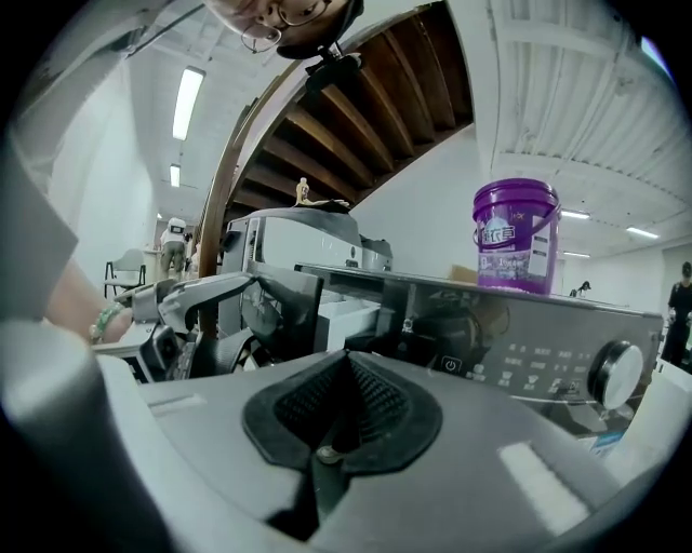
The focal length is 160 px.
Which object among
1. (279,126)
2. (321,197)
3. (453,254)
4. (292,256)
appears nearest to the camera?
(292,256)

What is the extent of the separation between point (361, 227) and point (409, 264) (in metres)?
0.68

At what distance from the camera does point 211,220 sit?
1.11 metres

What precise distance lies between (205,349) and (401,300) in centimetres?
22.4

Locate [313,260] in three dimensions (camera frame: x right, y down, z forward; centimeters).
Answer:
(-12.7, -4.1, 56.4)

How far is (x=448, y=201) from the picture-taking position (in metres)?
1.34

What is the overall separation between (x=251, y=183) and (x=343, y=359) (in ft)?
5.39

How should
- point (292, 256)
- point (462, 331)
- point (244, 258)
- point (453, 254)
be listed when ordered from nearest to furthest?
point (462, 331) → point (292, 256) → point (244, 258) → point (453, 254)

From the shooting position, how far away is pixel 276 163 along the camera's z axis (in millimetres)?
1152

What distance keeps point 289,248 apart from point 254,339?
422mm

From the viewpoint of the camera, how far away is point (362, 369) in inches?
3.50

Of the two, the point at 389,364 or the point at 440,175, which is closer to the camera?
the point at 389,364

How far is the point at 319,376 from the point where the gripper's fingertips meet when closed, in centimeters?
2.8

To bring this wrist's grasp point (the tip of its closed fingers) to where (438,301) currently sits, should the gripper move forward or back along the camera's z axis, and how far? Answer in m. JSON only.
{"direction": "forward", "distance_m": 0.036}

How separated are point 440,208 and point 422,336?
1.61 meters

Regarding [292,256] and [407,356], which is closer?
[407,356]

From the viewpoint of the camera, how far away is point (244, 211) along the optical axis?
1452 mm

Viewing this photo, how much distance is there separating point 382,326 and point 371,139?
156.1 cm

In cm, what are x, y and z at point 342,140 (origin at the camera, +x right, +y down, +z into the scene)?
(-6.3, -114.0, 119.4)

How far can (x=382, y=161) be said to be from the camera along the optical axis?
56.36 inches

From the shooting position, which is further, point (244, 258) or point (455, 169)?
point (455, 169)

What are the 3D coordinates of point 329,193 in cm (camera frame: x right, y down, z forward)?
(-22.1, -86.1, 168.3)

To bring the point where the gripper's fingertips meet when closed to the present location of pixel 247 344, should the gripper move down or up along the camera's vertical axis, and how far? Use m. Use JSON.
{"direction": "down", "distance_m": 0.031}

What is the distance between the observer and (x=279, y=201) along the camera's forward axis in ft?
5.08

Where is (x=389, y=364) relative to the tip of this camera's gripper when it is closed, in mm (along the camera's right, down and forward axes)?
(31, 1, -19)

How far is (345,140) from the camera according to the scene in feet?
3.91

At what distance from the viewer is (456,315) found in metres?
0.13
